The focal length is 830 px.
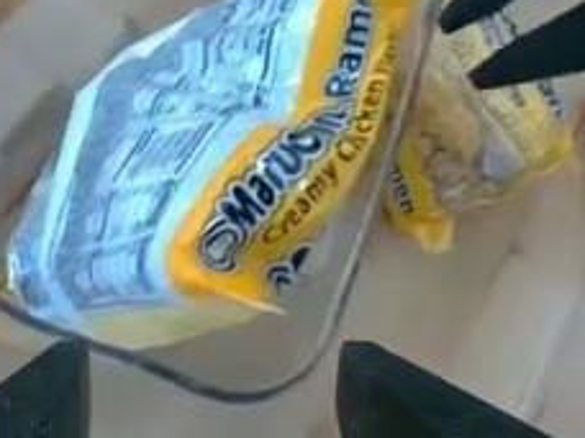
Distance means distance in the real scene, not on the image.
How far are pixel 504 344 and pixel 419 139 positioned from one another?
0.107 meters

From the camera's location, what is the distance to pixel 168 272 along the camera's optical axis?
0.558ft

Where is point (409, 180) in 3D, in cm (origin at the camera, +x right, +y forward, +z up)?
(4.6, 35.4, 1.6)

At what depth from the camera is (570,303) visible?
430 mm

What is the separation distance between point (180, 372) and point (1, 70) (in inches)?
4.73

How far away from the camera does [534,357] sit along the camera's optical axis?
0.402 meters

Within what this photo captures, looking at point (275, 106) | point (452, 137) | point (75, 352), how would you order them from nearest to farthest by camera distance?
point (75, 352) → point (275, 106) → point (452, 137)

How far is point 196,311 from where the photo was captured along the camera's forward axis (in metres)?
0.173

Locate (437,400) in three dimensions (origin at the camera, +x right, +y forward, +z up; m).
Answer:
(0.014, 0.089, -0.019)

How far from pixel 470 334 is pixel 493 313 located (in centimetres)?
1.9

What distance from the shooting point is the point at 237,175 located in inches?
7.25

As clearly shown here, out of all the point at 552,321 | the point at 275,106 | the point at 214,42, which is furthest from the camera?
the point at 552,321

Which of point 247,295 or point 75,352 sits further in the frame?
point 247,295

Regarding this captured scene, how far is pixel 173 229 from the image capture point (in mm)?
175

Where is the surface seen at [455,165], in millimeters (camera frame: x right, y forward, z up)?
(64, 354, 22)

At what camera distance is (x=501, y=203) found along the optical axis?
41.9 cm

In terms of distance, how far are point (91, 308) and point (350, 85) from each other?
8.5cm

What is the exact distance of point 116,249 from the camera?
0.184 metres

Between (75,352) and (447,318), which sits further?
(447,318)

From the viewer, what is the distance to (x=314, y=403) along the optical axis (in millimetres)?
316

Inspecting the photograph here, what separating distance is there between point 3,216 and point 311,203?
0.382 feet

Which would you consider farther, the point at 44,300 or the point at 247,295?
the point at 44,300
